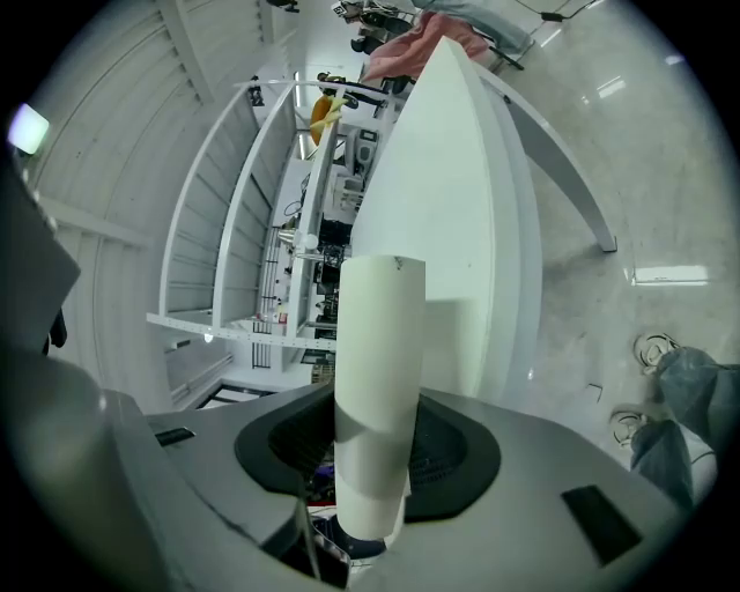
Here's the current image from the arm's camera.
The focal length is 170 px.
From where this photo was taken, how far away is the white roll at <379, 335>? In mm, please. 78
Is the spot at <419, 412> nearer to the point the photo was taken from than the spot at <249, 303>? Yes.
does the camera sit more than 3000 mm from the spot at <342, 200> Yes.
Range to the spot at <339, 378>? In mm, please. 86
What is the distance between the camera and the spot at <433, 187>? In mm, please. 129
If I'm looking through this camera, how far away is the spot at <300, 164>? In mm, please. 3123
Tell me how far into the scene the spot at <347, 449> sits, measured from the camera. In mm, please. 78
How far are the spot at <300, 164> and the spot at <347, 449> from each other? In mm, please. 4488
